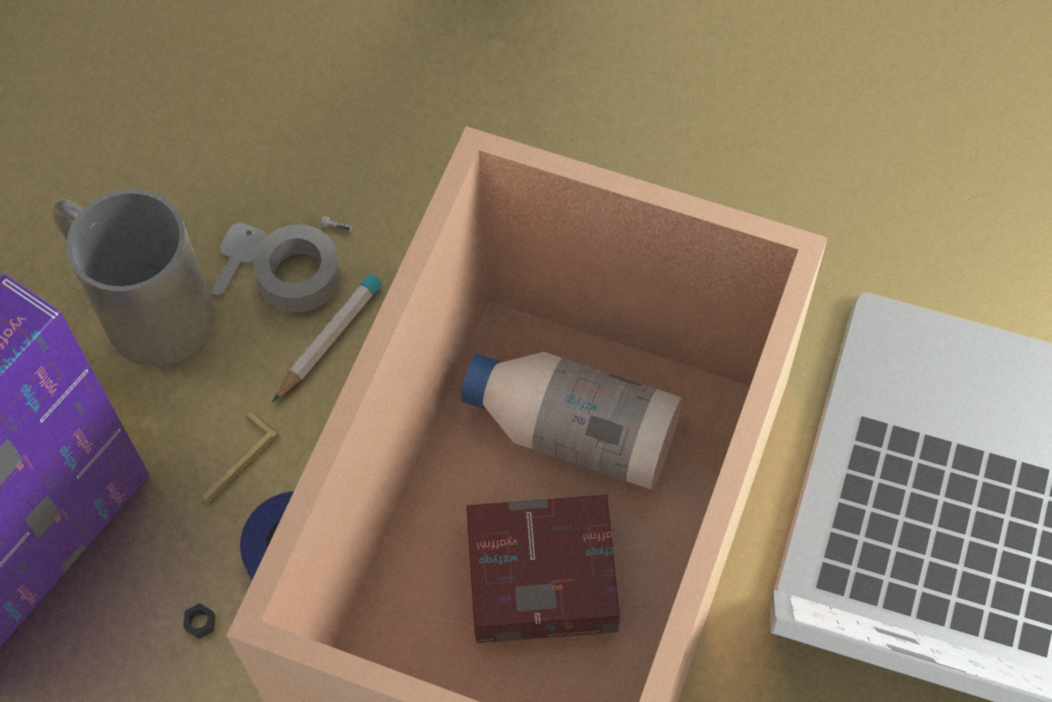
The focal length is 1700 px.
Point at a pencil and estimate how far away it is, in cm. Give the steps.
Pixel: (329, 334)
Edge pixels: (272, 402), (376, 277)
Apparent size = √((376 - 272)² + (402 - 277)²) = 163 px
Actual size ≈ 10.1 cm
Depth = focal length · actual size / apparent size = 1700 · 10.1 / 163 = 105.3 cm
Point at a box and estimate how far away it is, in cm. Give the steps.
Pixel: (542, 569)
Edge pixels: (470, 574), (614, 563)
Apparent size = √((614 - 470)² + (574 - 563)²) = 144 px
Actual size ≈ 8.0 cm
Depth = focal length · actual size / apparent size = 1700 · 8.0 / 144 = 94.4 cm
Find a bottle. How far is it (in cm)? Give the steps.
Pixel: (577, 413)
Edge pixels: (465, 376), (670, 444)
Apparent size = √((670 - 465)² + (444 - 376)²) = 216 px
Actual size ≈ 12.5 cm
Depth = focal length · actual size / apparent size = 1700 · 12.5 / 216 = 98.4 cm
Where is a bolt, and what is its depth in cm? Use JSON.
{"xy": [327, 223], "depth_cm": 107.7}
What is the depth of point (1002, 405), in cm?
100.5
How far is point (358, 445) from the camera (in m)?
0.86
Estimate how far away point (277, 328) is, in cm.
104.9
